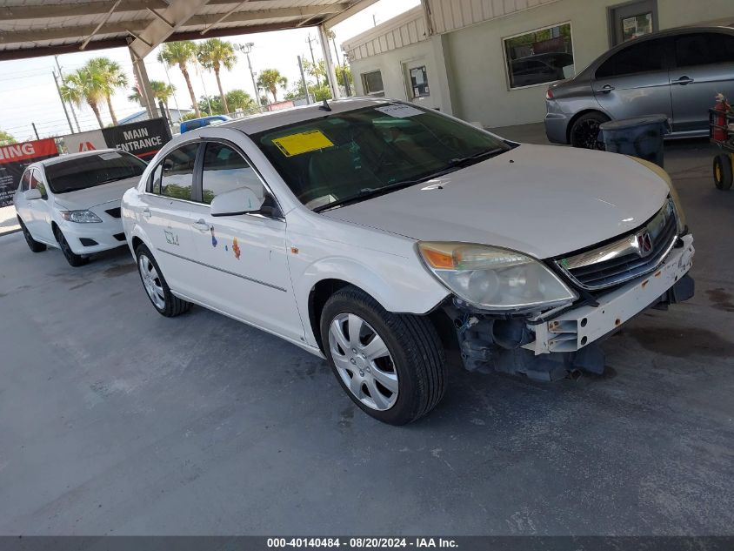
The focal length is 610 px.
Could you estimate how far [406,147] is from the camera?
12.5ft

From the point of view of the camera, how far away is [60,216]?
8.51 metres

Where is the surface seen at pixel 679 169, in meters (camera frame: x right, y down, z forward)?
(3.73, -1.27, 7.34)

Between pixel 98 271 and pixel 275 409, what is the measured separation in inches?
230

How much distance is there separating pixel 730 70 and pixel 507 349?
6550 millimetres

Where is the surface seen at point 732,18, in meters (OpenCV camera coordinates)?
(4.68, -3.28, 7.86)

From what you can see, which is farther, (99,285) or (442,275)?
(99,285)

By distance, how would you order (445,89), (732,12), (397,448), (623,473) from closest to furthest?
(623,473) < (397,448) < (732,12) < (445,89)

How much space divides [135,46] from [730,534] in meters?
18.4

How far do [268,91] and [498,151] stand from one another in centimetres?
6398

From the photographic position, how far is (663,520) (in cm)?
228

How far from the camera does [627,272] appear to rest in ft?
9.08

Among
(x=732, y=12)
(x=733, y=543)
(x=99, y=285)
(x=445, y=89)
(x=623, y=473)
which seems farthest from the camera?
(x=445, y=89)

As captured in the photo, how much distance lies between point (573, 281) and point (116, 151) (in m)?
9.00

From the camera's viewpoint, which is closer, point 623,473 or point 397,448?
point 623,473

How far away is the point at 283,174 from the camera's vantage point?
3.47 meters

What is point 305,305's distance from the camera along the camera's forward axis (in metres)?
3.37

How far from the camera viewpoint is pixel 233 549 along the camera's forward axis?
257cm

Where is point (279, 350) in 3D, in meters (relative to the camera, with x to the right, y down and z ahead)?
(-0.64, 0.55, 4.50)

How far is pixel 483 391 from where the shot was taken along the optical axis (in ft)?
11.2

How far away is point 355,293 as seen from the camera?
300 centimetres

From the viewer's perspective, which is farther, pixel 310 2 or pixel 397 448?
pixel 310 2

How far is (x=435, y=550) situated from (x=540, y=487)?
0.53 m
